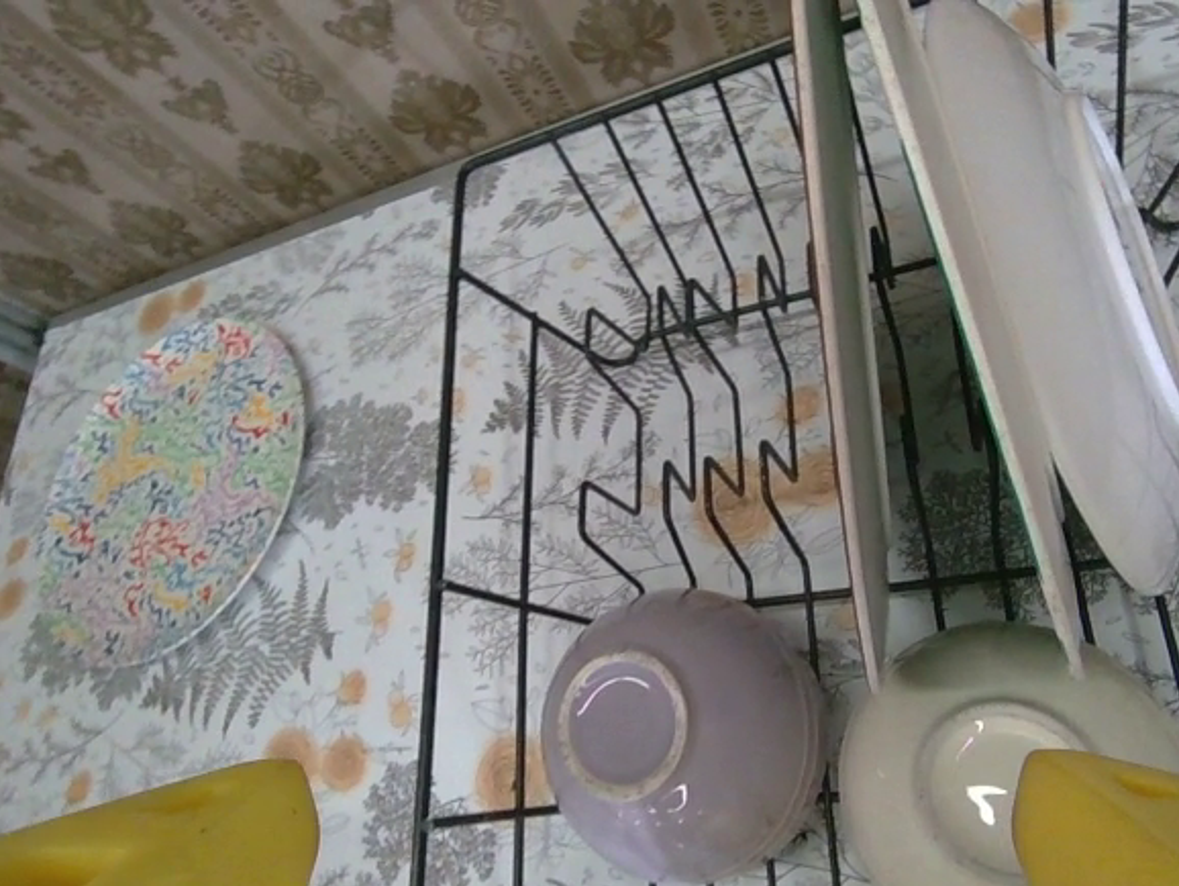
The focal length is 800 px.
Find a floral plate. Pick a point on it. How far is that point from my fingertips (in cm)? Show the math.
Where the fingertips would meet: pixel (664, 793), depth ≈ 9.3 cm
Floral plate: pixel (170, 490), depth ≈ 55.4 cm
Ahead = object depth − fingertip depth = 55.4 − 9.3 = 46.1 cm
Right of the fingertips ≈ -34.1 cm
Down from the fingertips ≈ -3.4 cm
Total distance = √(ahead² + right² + down²) = √(46.1² + (-34.1)² + (-3.4)²) = 57.4 cm
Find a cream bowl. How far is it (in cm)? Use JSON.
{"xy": [996, 786], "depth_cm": 22.7}
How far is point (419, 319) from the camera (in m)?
0.517
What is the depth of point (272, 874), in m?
0.085
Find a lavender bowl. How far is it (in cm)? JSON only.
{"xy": [680, 735], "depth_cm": 26.6}
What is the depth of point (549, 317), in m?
0.474
